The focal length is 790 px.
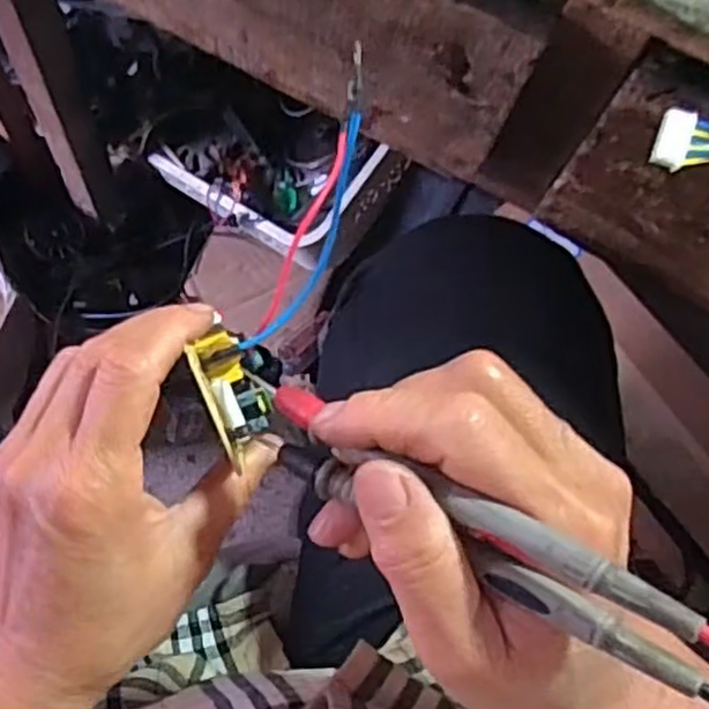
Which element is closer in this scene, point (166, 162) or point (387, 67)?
point (387, 67)

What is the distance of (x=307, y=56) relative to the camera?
441 millimetres

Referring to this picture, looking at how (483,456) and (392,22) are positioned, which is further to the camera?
(392,22)

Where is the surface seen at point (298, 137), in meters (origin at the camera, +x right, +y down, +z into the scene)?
(-0.064, -0.232, 0.837)

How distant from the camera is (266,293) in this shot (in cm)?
89.6

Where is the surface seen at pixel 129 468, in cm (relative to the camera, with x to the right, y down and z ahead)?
(-7.3, 3.6, 24.5)

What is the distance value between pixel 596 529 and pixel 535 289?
0.852ft

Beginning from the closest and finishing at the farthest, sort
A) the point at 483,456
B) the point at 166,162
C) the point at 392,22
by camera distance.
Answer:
the point at 483,456
the point at 392,22
the point at 166,162

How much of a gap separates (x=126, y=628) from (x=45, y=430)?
7.2 cm

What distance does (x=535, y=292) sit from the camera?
459 millimetres

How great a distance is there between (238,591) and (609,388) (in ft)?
0.843

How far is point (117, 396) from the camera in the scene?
241mm

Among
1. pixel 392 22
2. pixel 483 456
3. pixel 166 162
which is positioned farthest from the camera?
pixel 166 162

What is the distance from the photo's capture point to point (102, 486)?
0.783 feet

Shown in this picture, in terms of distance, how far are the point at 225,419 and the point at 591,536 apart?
124mm

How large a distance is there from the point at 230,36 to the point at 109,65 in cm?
41.8

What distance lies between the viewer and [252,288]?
900 millimetres

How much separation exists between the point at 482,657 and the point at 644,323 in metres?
0.460

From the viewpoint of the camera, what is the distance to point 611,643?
205 mm

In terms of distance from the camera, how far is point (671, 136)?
254mm

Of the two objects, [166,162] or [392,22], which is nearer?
[392,22]

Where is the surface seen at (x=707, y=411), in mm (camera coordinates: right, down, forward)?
(250, 40, 617)

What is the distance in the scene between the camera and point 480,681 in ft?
0.732
